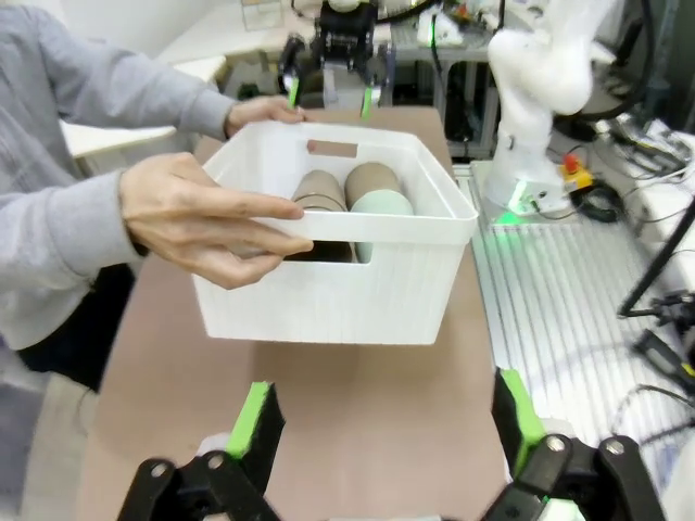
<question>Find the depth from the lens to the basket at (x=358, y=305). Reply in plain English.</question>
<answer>The z-distance from the camera to the basket at (x=358, y=305) is 38 centimeters.</answer>
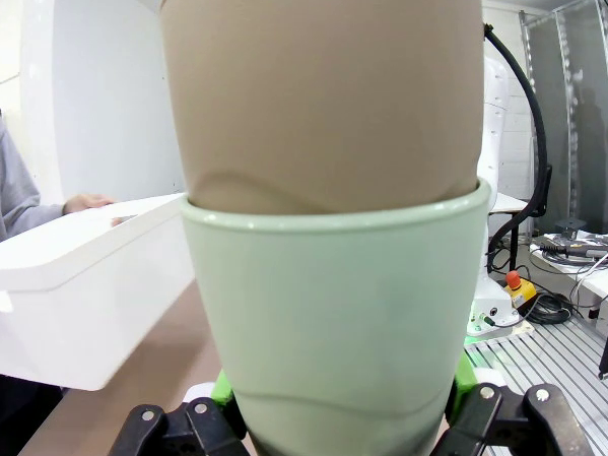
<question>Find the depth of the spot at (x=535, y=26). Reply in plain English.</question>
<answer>The z-distance from the camera to the spot at (x=535, y=26) is 297 centimeters.</answer>
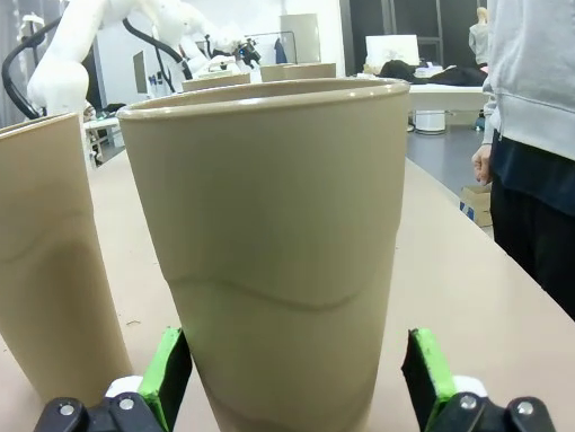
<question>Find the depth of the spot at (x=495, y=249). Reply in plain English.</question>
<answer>The z-distance from the camera to the spot at (x=495, y=249) is 34 centimeters.</answer>
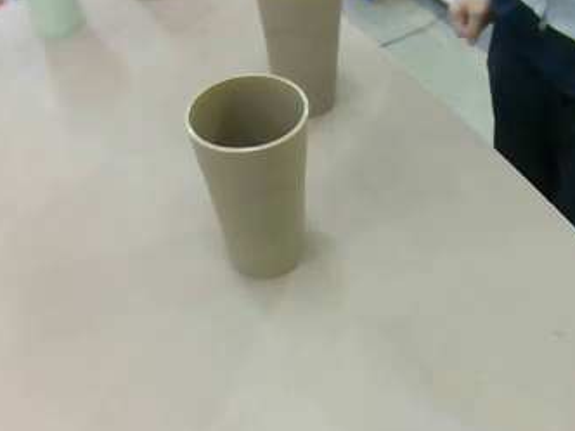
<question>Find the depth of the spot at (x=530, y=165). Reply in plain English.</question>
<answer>The z-distance from the camera to the spot at (x=530, y=165) is 100 centimeters.</answer>
